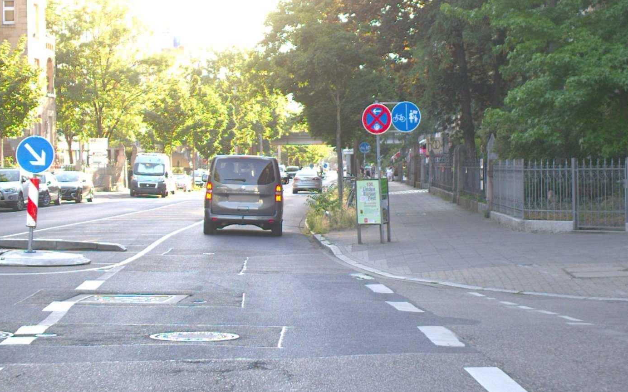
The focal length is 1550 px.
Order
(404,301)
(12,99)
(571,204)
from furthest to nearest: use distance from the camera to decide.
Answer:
(12,99) → (571,204) → (404,301)

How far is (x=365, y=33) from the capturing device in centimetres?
5198

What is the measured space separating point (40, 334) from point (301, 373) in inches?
132

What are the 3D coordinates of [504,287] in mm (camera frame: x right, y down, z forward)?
(2433, 1156, 19968)

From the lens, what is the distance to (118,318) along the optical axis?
15.6 metres

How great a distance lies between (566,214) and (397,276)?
11.7 metres

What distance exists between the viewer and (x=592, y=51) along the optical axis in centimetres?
3279

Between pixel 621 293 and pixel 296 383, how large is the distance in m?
8.66

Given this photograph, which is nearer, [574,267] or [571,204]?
[574,267]

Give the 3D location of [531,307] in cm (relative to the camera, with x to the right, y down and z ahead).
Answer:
(238, 122, 1709)

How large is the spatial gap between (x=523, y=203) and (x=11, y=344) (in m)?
21.7

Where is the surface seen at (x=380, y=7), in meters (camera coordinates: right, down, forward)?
(2.09, -5.93, 49.04)

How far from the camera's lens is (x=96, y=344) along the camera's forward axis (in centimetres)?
1323

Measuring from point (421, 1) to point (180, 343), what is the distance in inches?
1424

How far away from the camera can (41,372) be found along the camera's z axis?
11.5m

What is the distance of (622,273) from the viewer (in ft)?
67.8

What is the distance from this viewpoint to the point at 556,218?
31.3 m

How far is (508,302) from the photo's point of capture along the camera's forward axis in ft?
58.9

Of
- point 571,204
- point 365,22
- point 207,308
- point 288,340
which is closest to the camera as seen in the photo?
point 288,340

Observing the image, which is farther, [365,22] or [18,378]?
[365,22]

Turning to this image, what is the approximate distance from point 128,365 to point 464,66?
37.3 m

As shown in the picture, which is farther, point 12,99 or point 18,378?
point 12,99

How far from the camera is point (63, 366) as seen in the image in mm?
11888
